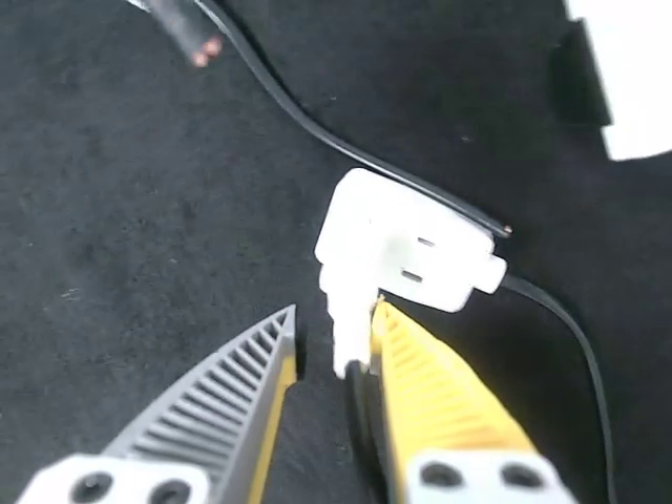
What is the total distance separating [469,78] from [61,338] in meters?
0.17

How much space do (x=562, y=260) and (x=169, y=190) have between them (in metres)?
0.14

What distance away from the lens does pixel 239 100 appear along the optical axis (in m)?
0.16

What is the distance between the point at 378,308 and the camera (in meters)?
0.13

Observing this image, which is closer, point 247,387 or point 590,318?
point 247,387

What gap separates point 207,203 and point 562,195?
120 mm

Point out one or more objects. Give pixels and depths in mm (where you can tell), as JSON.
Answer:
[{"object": "thin black cable", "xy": [315, 131]}, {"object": "white outlet socket", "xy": [405, 247], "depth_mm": 139}, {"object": "white stub", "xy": [348, 331], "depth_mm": 122}]

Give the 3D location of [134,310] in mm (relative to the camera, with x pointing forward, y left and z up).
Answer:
(165, 65, -22)

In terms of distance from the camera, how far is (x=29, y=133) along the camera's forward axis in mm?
163

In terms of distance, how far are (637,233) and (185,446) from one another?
0.16 meters

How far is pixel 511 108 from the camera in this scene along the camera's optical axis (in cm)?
15.9

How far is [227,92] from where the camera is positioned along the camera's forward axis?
161mm

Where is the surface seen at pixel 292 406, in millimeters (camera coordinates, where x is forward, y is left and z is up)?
(166, 11, -55)

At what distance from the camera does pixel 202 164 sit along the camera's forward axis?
0.532 ft

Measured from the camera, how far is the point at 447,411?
0.09m

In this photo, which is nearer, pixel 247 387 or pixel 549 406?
pixel 247 387

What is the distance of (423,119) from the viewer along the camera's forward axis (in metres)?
0.16
